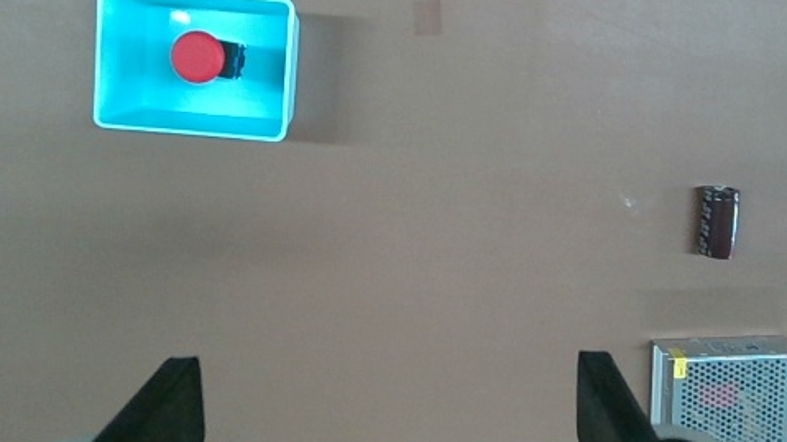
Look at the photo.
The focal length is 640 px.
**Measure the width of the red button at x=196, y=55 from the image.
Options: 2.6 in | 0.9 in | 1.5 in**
1.5 in

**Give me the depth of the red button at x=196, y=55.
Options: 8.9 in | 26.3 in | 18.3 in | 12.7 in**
18.3 in

